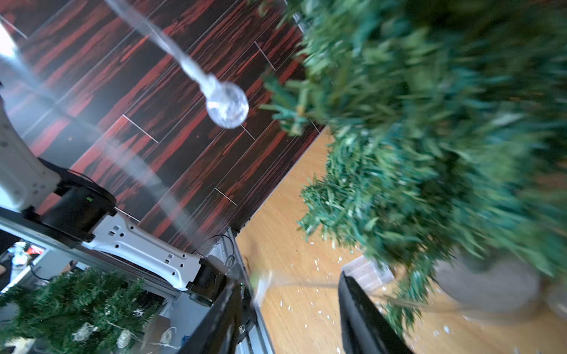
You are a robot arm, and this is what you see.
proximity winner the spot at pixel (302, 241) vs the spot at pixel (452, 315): the spot at pixel (452, 315)
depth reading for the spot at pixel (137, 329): 56.9 centimeters
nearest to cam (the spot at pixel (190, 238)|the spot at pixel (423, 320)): the spot at pixel (423, 320)
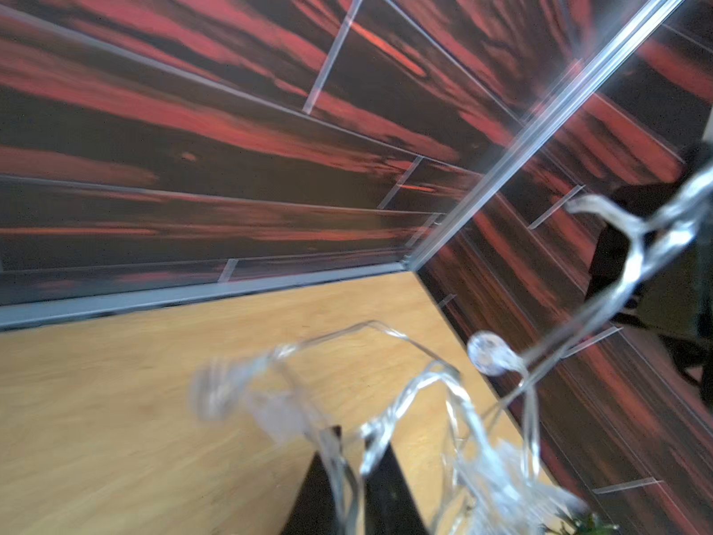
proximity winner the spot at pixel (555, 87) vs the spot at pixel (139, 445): the spot at pixel (139, 445)
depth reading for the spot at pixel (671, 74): 49.4 centimeters
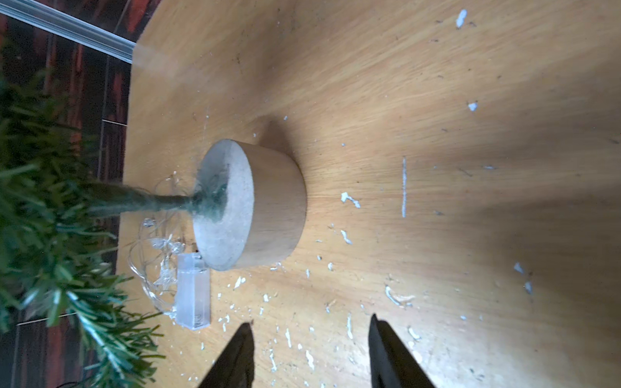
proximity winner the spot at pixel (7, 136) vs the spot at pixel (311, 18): the spot at pixel (7, 136)
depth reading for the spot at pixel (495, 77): 12.1 centimeters
